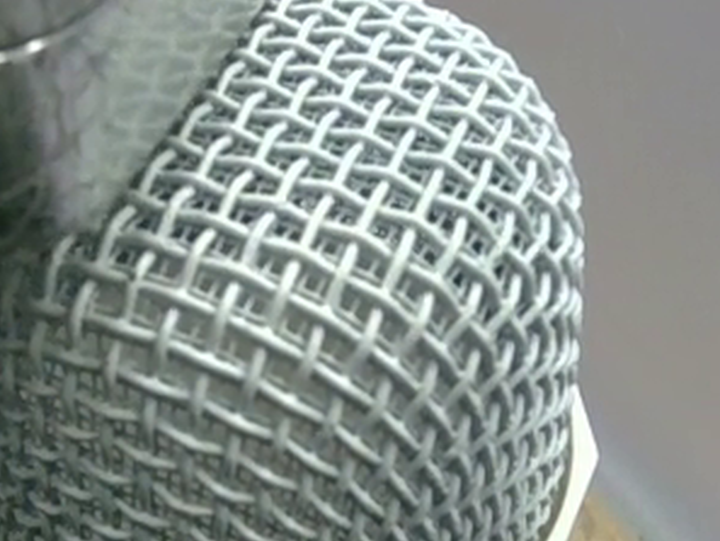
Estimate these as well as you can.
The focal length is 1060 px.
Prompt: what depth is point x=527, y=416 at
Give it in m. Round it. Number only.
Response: 0.07

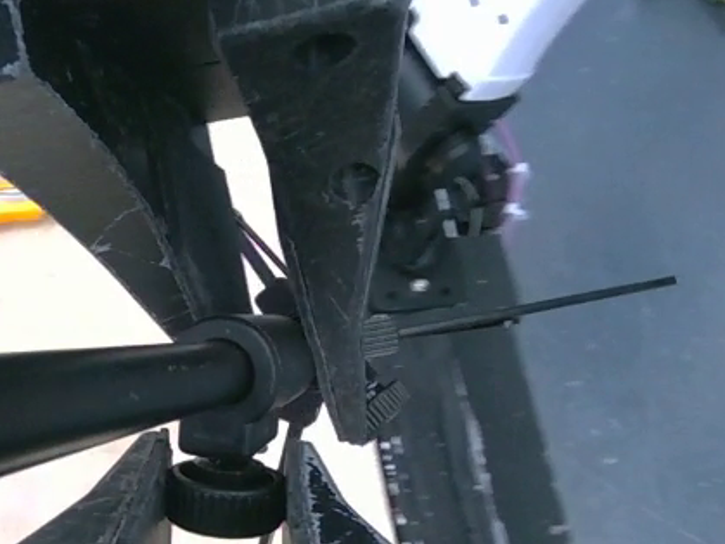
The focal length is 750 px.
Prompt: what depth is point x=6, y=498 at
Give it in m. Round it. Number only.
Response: 0.40

